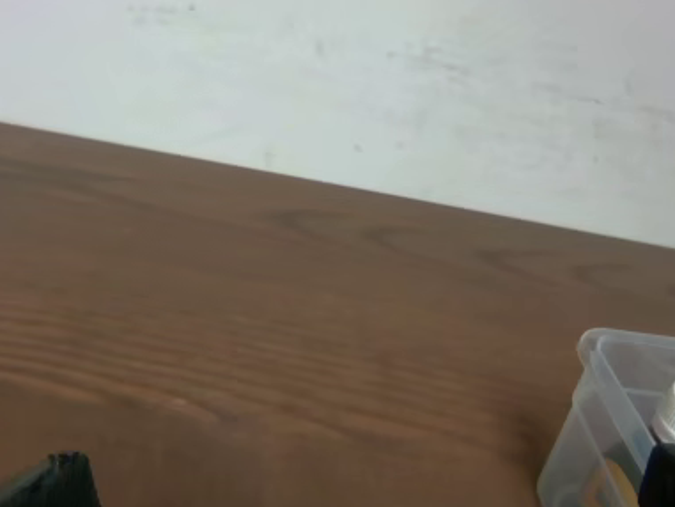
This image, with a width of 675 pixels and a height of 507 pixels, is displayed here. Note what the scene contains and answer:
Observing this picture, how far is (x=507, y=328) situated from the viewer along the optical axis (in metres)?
0.441

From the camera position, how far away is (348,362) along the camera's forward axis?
0.375m

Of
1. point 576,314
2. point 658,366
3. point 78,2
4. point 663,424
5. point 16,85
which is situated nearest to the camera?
point 663,424

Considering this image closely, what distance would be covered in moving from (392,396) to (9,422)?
0.686ft

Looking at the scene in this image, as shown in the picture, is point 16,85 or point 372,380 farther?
point 16,85

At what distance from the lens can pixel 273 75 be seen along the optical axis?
543 mm

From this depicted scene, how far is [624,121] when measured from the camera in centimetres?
54.6

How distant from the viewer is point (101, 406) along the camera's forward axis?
30.8cm

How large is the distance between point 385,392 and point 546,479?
4.22 inches

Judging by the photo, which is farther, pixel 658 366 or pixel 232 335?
pixel 232 335

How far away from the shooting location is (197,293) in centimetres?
40.9

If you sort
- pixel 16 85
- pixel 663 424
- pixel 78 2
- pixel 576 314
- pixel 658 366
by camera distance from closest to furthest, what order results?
pixel 663 424 < pixel 658 366 < pixel 576 314 < pixel 78 2 < pixel 16 85

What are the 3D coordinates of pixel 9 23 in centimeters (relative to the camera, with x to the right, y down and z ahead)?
(-29.7, -20.8, 53.4)

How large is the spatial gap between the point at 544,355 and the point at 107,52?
466 mm

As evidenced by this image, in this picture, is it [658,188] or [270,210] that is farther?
[658,188]

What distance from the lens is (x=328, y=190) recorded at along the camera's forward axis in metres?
0.597

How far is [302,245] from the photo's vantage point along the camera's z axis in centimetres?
49.2

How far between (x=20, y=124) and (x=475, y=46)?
44.8cm

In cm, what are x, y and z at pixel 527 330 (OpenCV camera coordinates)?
(14.8, 6.0, 44.3)

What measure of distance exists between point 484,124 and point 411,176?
0.086 m

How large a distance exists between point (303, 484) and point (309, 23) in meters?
0.395

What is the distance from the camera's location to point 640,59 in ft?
1.698

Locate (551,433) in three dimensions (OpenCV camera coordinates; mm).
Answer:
(134, 112, 350)
